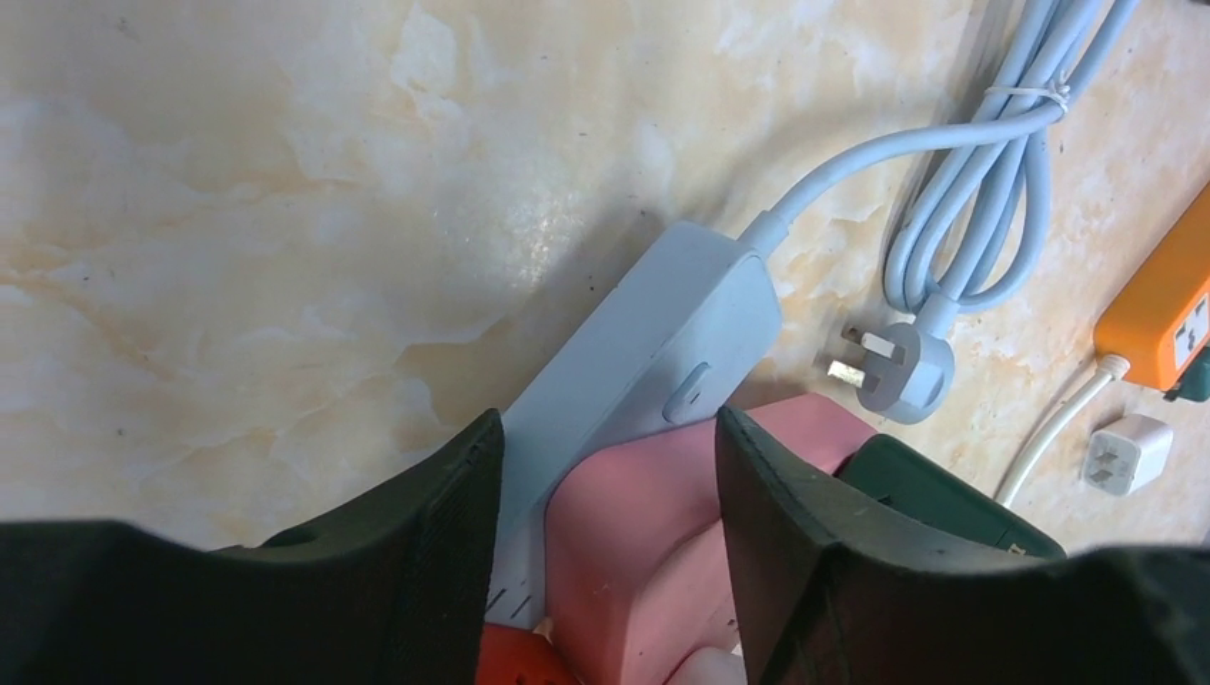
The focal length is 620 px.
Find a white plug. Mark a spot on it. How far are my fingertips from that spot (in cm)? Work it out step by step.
Where the fingertips would meet: pixel (615, 423), depth ≈ 14.9 cm
White plug: pixel (1132, 443), depth ≈ 37.3 cm
Forward = object depth - fingertip depth = 37.3 - 14.9 = 22.4 cm
Right of the fingertips ≈ 31.6 cm
Down from the fingertips ≈ 4.2 cm
Straight-line distance = sqrt(forward^2 + right^2 + down^2) = sqrt(22.4^2 + 31.6^2 + 4.2^2) = 39.0 cm
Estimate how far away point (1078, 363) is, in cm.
34.9
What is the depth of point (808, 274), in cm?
21.9
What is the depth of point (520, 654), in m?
0.150
